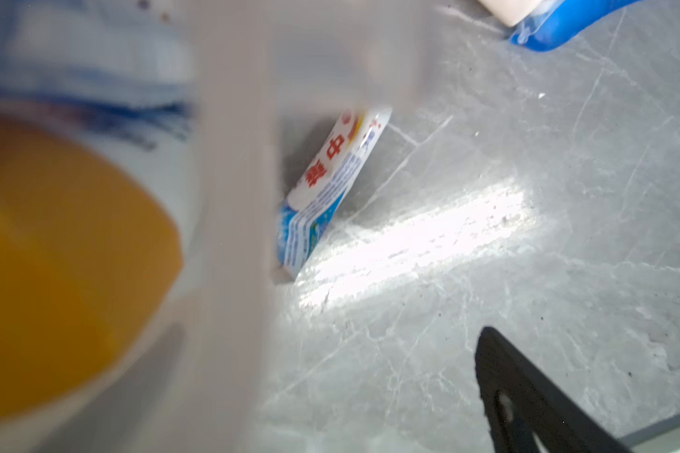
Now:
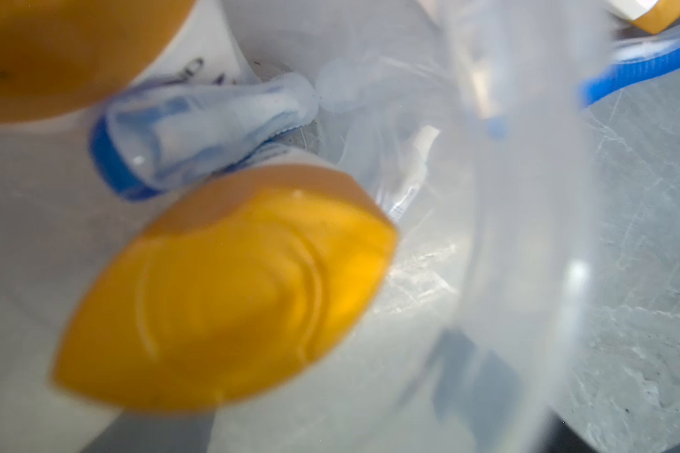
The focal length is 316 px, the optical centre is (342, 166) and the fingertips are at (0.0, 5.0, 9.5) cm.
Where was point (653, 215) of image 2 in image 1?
[662, 160]
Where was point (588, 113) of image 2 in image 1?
[582, 41]
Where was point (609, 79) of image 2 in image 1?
out of view
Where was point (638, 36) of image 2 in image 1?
out of view
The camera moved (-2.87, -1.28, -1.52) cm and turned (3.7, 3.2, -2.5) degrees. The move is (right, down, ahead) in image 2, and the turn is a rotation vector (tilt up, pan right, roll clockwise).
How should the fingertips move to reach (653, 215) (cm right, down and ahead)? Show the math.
Same point in image 1: (662, 160)
Lens distortion: small
Without the rotation = (662, 160) rotated by (-3.7, -3.2, 2.5) degrees = (628, 193)
Parallax in x = 628 - 653 = -25 px
Pixels from centre = 628 - 342 = 286 px
Depth = (focal length * move right - pixels from centre * move ahead) / parallax = (316 * (-2.87) - 286 * (-1.52)) / (-25) = (-906.92 - (-434.72)) / (-25) = -472.2 / (-25) = 18.9 cm
Right of the camera: about 18.7 cm
Down from the camera: about 2.8 cm
From the fingertips = (right, down, depth) - fingertips = (18.7, 2.8, 18.9) - (0.0, 5.0, 9.5) = (18.7, -2.2, 9.4) cm
Would the fingertips close on that exact spot? no
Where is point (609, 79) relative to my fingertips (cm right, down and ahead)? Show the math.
Same point in image 1: out of view, so can't triangulate
Depth by eye: about 16.0 cm
Right of the camera: about 13.6 cm
Down from the camera: about -4.2 cm
From the fingertips = (right, down, depth) - fingertips = (13.6, -4.2, 16.0) - (0.0, 5.0, 9.5) = (13.6, -9.2, 6.5) cm
Would the fingertips close on that exact spot? no
